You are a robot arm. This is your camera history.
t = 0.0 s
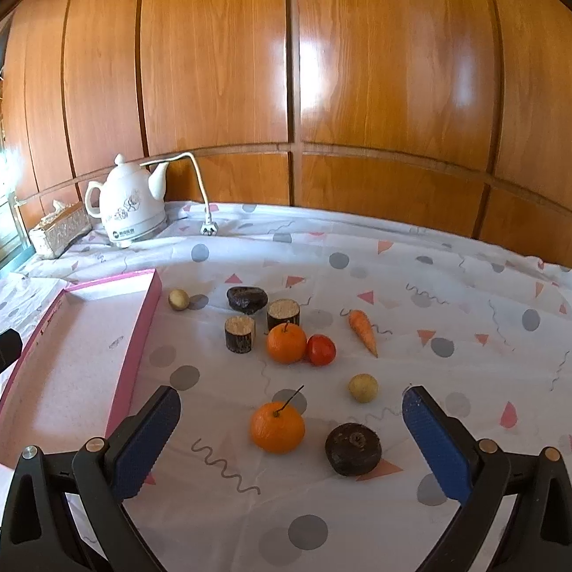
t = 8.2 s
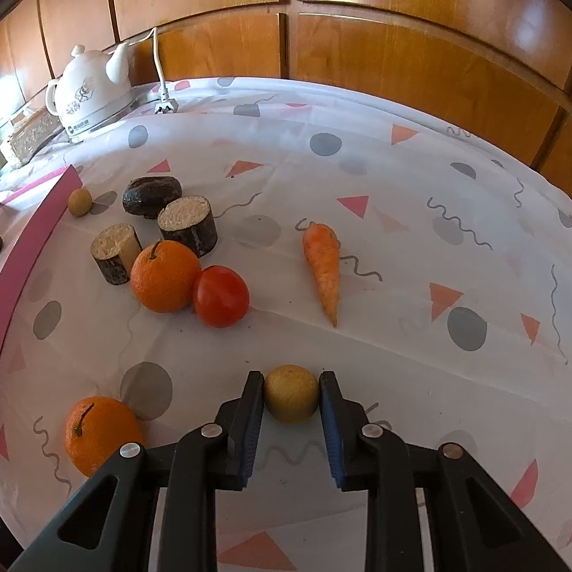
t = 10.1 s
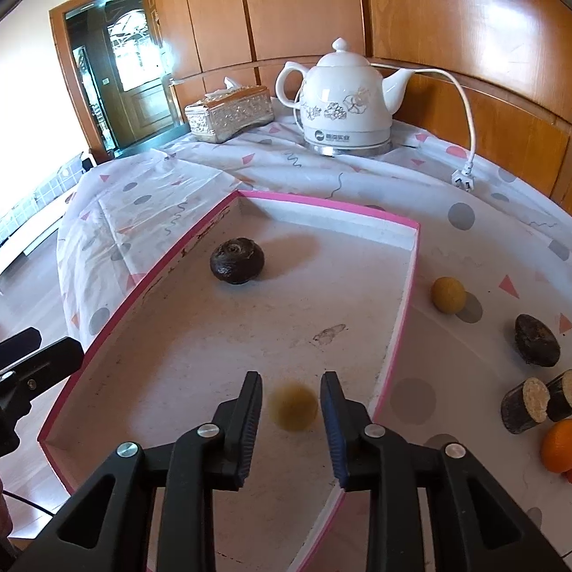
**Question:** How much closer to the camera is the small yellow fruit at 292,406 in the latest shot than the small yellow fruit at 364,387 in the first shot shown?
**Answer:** 0.084 m

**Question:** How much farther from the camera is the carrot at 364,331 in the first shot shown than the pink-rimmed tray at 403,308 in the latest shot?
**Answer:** 0.124 m

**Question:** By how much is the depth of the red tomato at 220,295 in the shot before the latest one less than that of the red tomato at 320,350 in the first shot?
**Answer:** 0.127 m

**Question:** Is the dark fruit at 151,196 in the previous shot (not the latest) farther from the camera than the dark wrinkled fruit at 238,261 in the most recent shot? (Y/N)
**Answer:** N

